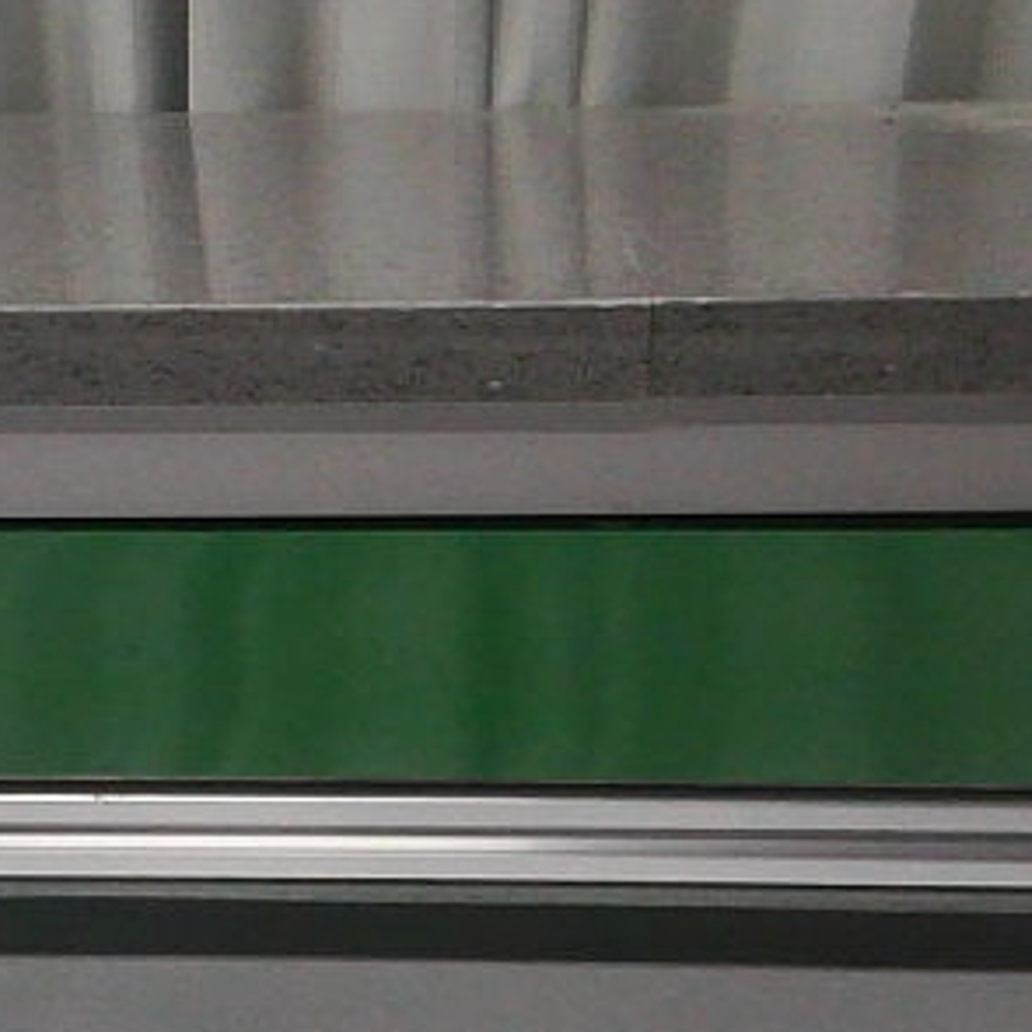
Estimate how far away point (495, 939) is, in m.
0.42
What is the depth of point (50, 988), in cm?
40.9
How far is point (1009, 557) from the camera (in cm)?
46.4
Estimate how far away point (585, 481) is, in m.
0.69
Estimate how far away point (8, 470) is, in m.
0.69
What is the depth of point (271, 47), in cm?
123.9
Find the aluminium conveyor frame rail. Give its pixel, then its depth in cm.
(641, 841), 36.0 cm
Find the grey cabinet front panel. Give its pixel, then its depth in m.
(732, 460), 0.679 m
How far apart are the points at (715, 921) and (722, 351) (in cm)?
28.8
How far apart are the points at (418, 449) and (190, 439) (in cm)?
9.1
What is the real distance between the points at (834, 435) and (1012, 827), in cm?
34.6
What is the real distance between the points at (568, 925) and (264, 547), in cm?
13.6
